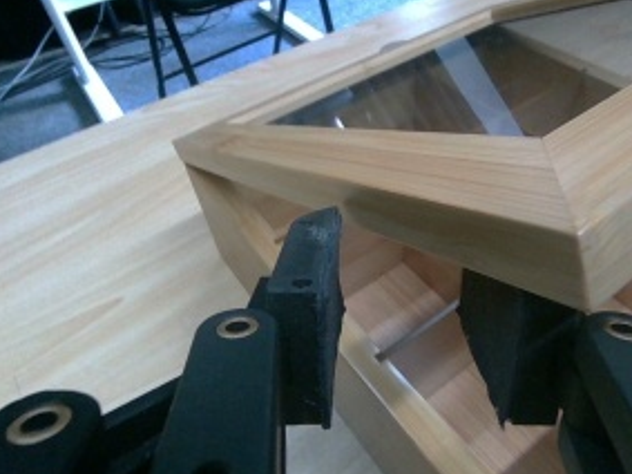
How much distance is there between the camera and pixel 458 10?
1.662ft

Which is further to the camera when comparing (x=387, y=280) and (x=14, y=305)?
(x=14, y=305)

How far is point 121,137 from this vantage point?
409 millimetres

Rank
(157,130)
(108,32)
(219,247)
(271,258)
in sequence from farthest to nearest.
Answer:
(108,32) > (157,130) > (219,247) > (271,258)

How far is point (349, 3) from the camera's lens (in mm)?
1995

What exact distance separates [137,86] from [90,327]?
5.181 ft

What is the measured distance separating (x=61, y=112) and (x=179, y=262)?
1.566m

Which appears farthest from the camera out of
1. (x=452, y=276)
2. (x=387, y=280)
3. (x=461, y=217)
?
(x=387, y=280)

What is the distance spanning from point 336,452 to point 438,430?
0.284ft

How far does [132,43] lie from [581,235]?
6.928ft

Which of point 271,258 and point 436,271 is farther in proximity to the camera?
point 436,271

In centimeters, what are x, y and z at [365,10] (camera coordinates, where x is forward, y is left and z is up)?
(193.8, -20.0, 91.4)

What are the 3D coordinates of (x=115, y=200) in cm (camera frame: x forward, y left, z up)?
(35.6, 14.1, 2.6)

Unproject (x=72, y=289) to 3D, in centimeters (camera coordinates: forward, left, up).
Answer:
(30.4, 14.5, -3.2)

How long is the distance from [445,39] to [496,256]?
0.879 ft

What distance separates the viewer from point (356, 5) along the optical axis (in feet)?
6.454

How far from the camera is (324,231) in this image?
9.5cm

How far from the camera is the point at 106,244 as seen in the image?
326 mm

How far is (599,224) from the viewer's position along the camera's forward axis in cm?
6.2

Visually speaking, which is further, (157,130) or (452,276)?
(157,130)

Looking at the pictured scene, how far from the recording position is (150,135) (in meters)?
0.407

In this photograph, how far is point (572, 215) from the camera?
0.209ft

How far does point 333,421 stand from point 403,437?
0.080 metres
